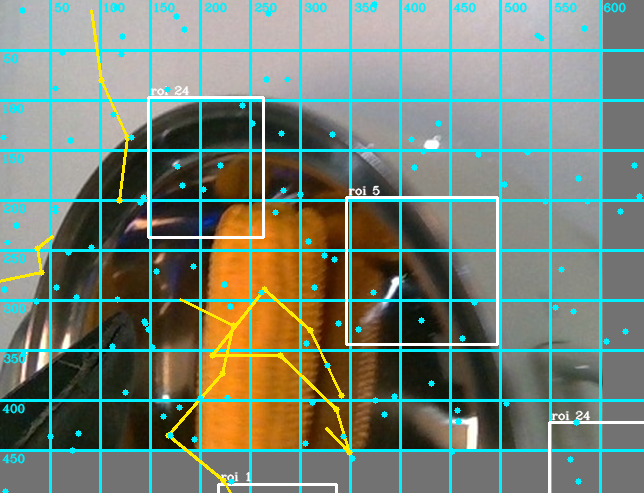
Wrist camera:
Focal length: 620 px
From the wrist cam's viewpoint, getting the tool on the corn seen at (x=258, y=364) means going down.
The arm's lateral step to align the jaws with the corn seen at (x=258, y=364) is 4.3 centimetres left.
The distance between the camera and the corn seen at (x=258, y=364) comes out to 26.4 centimetres.
